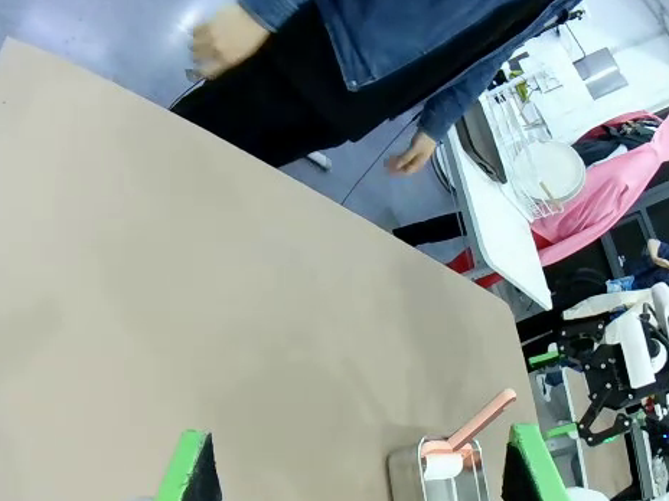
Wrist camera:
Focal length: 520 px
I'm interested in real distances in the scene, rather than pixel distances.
Work out how far point column 189, row 288 is from point column 15, row 167. Answer in a sentence.
Answer:
The direct distance between point column 189, row 288 and point column 15, row 167 works out to 19.9 centimetres.
in the picture how much farther away point column 131, row 174 is than point column 15, row 167
Answer in a sentence.
Answer:
The front-to-back separation from point column 15, row 167 back to point column 131, row 174 is 10.1 centimetres.
Calculate the distance from point column 113, row 205 to point column 131, row 174. Answer in a sentence.
Answer:
The real-world distance between point column 113, row 205 and point column 131, row 174 is approximately 4.4 centimetres.
